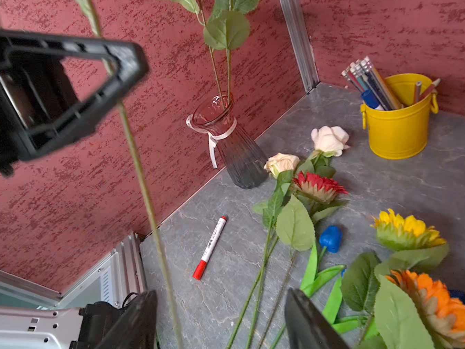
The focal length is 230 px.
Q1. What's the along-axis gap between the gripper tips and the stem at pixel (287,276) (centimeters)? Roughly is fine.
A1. 23

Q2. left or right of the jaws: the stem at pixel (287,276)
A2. right

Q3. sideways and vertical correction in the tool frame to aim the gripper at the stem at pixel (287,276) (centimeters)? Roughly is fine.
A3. right: 12, down: 26

